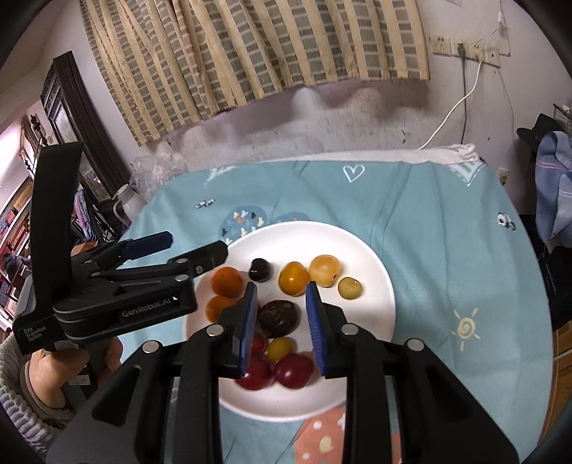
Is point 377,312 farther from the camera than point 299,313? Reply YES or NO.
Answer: NO
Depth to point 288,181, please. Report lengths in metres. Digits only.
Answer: 0.418
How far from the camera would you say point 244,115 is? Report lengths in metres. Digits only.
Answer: 0.877
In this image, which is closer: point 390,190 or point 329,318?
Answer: point 329,318
